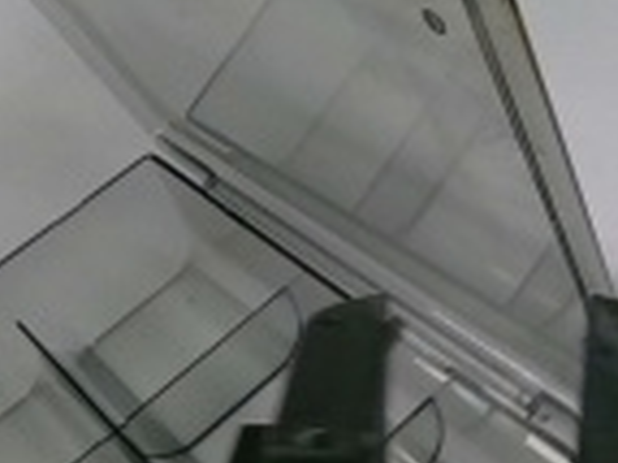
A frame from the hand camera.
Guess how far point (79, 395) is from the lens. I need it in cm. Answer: 28.4
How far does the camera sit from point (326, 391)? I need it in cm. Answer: 8.6
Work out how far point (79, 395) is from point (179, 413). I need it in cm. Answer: 3.2
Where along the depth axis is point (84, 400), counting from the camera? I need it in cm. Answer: 28.3
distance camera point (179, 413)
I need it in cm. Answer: 27.5
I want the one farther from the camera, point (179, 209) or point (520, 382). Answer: point (179, 209)
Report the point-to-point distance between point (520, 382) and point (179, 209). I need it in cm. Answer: 13.8
